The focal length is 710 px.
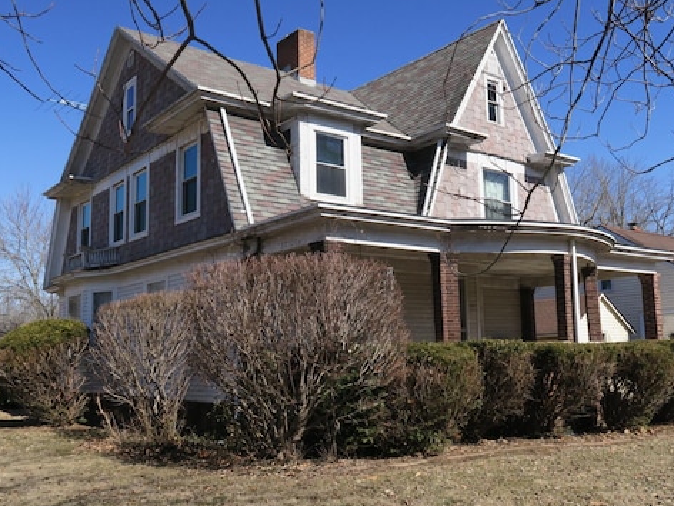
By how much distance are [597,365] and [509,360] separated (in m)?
1.69

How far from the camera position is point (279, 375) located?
8769 mm

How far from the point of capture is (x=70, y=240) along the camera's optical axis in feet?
68.4

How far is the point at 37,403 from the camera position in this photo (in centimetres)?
1387

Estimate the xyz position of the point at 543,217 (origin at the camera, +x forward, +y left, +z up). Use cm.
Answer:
(1762, -517, 88)

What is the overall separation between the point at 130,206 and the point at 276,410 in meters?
9.94

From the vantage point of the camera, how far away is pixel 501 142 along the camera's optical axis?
17.1m

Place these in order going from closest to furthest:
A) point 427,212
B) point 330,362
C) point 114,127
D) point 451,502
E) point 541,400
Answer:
point 451,502, point 330,362, point 541,400, point 427,212, point 114,127

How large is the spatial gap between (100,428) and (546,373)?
8.65 metres

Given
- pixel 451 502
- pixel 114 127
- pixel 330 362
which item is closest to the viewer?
pixel 451 502

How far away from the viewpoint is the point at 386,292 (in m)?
9.48

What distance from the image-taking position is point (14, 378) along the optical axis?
13621 millimetres

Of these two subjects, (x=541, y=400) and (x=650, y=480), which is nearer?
(x=650, y=480)

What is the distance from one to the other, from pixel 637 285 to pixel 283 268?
70.2 ft

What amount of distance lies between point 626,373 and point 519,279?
7.59m

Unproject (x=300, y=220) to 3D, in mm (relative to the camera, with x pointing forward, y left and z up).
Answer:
(11323, 581, 514)

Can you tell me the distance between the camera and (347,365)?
8.81 meters

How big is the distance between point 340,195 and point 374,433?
6.42 metres

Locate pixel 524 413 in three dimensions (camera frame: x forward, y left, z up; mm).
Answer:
(10800, -2893, -2474)

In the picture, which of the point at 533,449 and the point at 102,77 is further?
the point at 102,77

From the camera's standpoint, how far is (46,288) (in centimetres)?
2082

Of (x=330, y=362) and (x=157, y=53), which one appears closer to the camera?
(x=330, y=362)

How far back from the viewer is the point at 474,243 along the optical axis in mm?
12808
